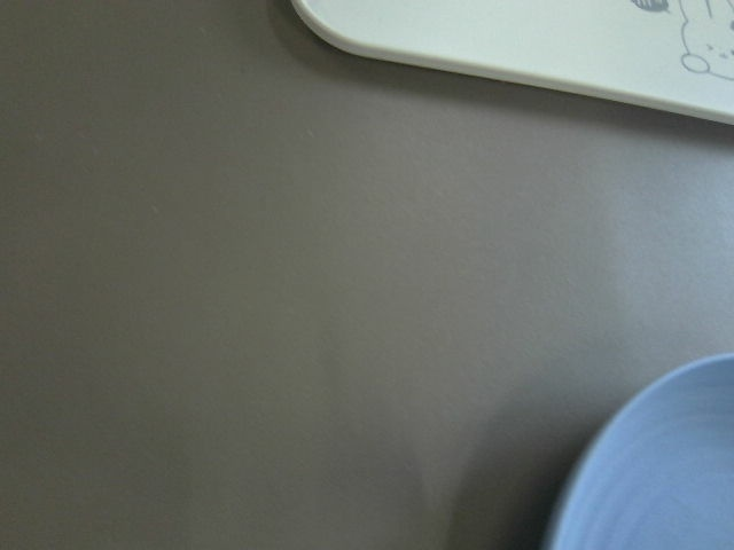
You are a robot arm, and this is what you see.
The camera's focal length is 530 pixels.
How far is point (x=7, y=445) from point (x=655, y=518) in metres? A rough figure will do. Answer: Approx. 0.23 m.
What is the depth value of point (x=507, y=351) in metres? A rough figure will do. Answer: Approx. 0.22 m.
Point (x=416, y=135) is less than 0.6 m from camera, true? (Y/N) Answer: Y.
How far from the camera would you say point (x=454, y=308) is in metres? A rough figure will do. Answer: Approx. 0.22 m.
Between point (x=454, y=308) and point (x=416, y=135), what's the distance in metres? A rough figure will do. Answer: Approx. 0.08 m.
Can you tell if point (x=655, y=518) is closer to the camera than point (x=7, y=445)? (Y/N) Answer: N.
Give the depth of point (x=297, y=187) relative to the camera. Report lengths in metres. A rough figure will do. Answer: Approx. 0.22 m.
